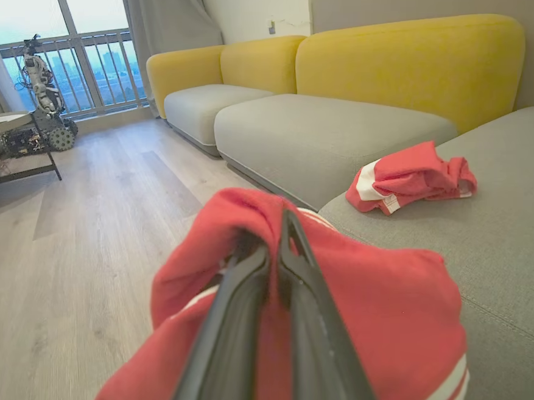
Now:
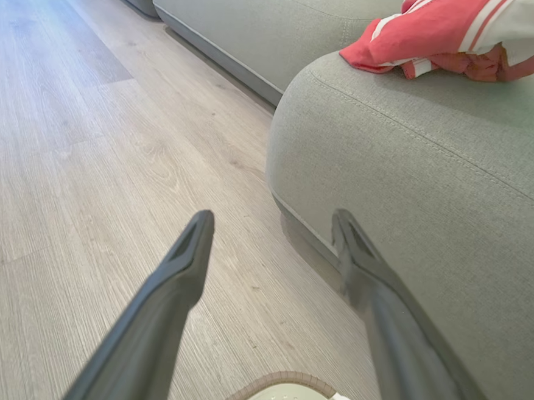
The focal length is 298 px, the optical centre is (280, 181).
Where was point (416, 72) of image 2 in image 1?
[390, 211]
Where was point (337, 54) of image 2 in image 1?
[342, 197]
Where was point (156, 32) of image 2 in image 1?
[220, 169]
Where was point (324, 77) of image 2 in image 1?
[333, 219]
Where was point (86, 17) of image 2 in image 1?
[169, 164]
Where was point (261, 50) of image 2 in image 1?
[298, 181]
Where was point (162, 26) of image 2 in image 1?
[224, 163]
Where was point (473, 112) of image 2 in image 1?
[428, 235]
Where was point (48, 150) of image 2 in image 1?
[150, 276]
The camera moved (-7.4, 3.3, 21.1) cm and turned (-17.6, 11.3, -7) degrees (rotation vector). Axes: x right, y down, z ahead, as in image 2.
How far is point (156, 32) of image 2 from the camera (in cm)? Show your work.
Same point in image 1: (220, 169)
Lens distortion: small
Without the rotation = (220, 169) rotated by (17.6, -11.3, 7) degrees = (157, 57)
Disparity in y = 57 − 32 = 25 px
Pixels from centre = 57 − 181 = -124 px
Depth = (focal length × move down − pixels from centre × move ahead) / disparity = (298 × 3.3 − (-124) × 21.1) / 25 = (983.4 − (-2616.4)) / 25 = 3599.8 / 25 = 144.0 cm
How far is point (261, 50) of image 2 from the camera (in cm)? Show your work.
Same point in image 1: (298, 181)
Lens distortion: small
Without the rotation = (298, 181) rotated by (17.6, -11.3, 7) degrees = (244, 85)
Disparity in y = 85 − 50 = 35 px
Pixels from centre = 85 − 181 = -96 px
Depth = (focal length × move down − pixels from centre × move ahead) / disparity = (298 × 3.3 − (-96) × 21.1) / 35 = (983.4 − (-2025.6)) / 35 = 3009 / 35 = 86.0 cm
